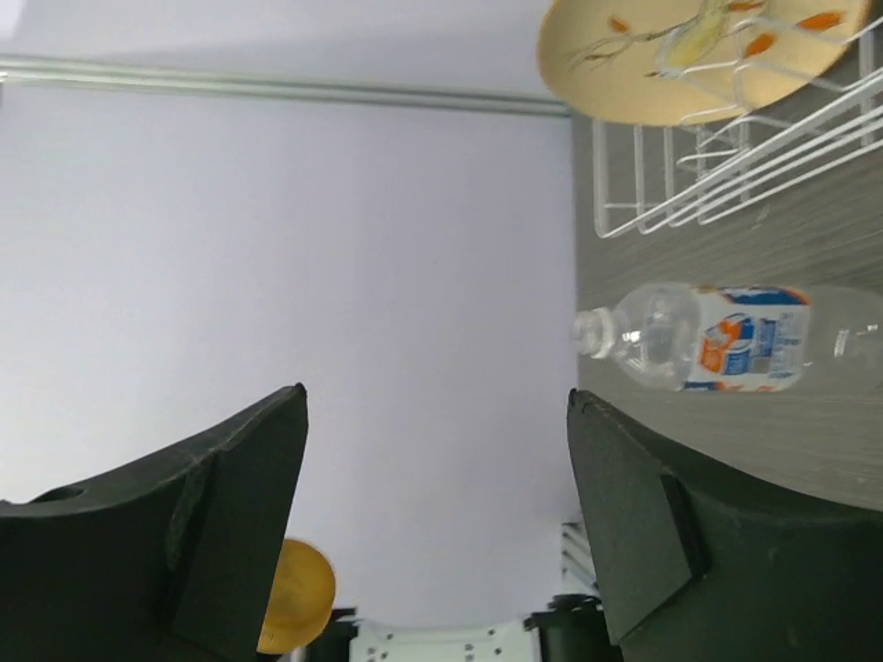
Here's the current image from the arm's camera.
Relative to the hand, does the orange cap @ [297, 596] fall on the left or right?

left

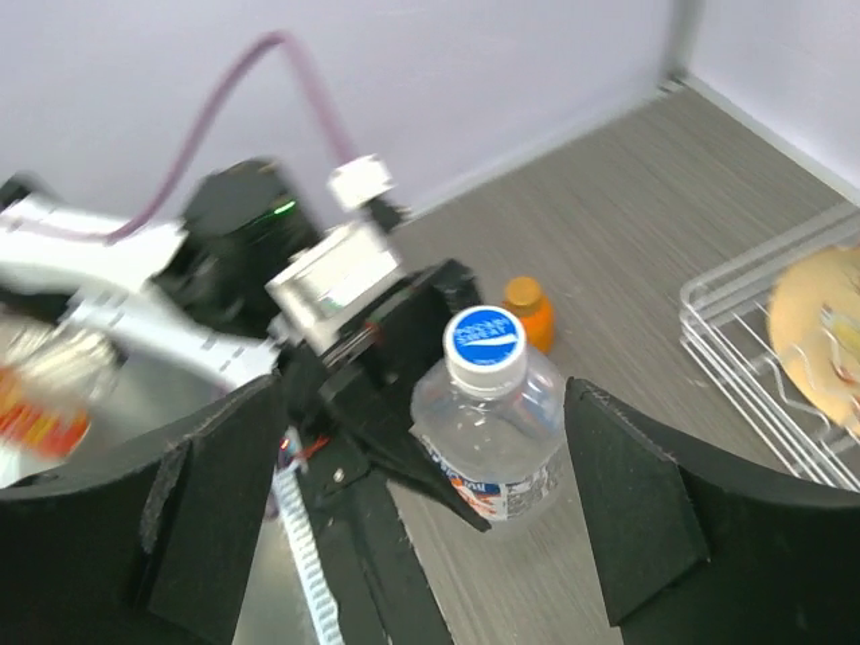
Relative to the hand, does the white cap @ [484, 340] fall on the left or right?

right

